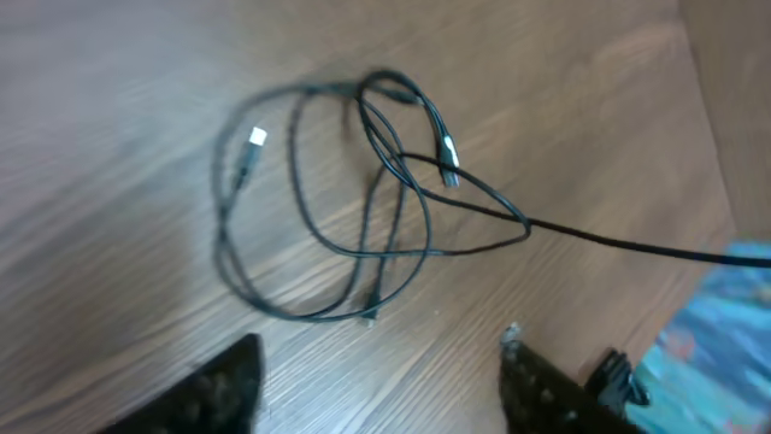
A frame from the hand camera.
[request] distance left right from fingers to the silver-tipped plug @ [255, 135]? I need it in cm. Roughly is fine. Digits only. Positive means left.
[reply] 10
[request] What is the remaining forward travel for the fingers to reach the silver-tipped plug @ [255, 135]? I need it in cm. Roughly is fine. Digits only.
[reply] 24
